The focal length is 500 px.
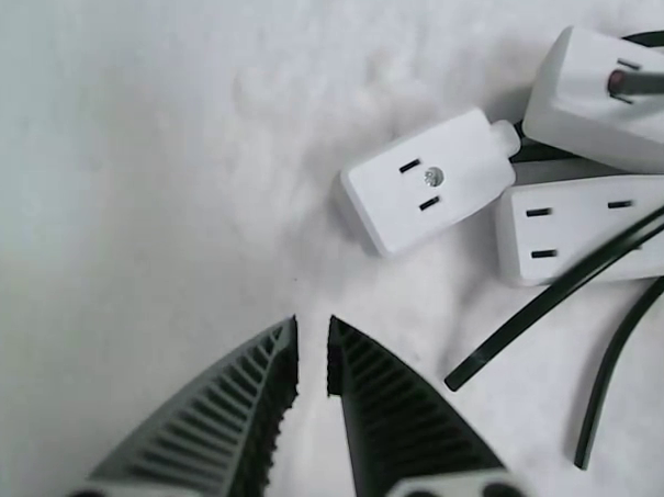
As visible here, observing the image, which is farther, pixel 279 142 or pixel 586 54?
pixel 279 142

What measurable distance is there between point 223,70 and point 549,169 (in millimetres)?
103

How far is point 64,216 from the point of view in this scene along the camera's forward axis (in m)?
0.164

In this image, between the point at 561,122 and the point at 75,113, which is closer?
the point at 561,122

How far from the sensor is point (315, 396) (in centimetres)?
15.4

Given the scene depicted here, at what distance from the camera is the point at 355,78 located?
0.497 ft

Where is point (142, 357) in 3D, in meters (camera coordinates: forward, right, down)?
(0.161, -0.061, 0.035)

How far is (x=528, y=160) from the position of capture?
14.4 centimetres

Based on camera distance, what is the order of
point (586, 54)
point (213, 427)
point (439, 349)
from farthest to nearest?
point (439, 349) → point (586, 54) → point (213, 427)

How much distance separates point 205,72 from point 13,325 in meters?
0.106

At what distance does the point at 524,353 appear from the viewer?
14.7 cm

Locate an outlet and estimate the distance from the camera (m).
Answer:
(430,194), 0.124 m

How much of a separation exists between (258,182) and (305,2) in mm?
57

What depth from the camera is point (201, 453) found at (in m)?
0.086

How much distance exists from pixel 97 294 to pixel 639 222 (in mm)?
157

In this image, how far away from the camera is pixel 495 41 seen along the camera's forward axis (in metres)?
0.146

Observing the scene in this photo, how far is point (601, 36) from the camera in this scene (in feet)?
0.399

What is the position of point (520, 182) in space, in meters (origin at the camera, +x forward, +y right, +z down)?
(0.146, 0.054, -0.019)
